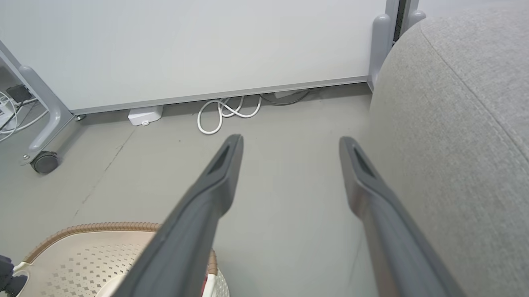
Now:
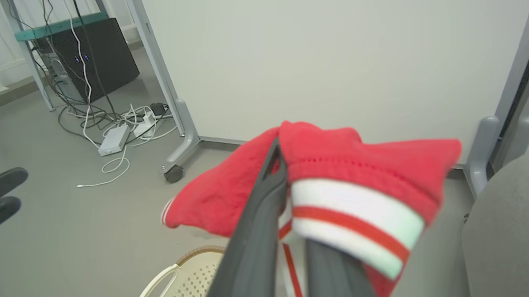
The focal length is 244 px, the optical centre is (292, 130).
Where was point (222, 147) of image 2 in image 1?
[113, 118]
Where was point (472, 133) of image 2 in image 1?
[367, 39]
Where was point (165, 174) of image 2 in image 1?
[31, 164]
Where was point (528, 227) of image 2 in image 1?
[415, 92]
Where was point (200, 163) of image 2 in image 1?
[82, 143]
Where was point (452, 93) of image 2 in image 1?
out of view
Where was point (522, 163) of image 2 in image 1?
[406, 35]
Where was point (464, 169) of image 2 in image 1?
[368, 80]
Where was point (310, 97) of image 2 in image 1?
[186, 28]
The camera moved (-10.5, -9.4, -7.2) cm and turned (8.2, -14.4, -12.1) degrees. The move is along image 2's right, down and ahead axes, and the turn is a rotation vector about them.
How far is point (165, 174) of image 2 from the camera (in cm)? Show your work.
In image 1: (31, 164)
Lens distortion: too large to triangulate
Estimated depth ≈ 84.9 cm
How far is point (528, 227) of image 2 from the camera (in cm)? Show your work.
In image 1: (415, 92)
Lens distortion: too large to triangulate
Estimated depth ≈ 28.5 cm
